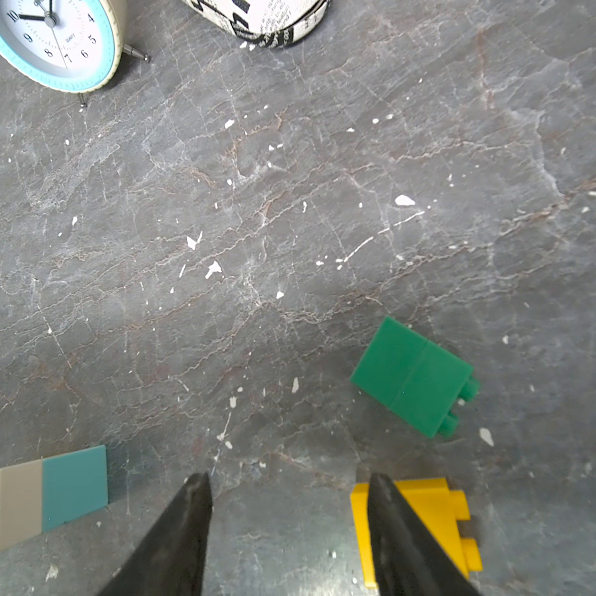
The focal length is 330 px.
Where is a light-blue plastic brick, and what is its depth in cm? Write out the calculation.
Pixel: (74, 486)
Edges: (42, 489), (108, 487)
Size in the image = √((108 − 42)² + (489 − 487)²) = 66 px
Real size ≈ 3.5 cm
Distance = focal length × real size ÷ size in the image = 330 × 3.5 ÷ 66 = 17.5 cm
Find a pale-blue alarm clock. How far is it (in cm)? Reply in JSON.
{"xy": [55, 36], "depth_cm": 22.2}
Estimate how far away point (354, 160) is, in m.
0.18
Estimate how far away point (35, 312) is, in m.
0.25
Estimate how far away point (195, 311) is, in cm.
19.8
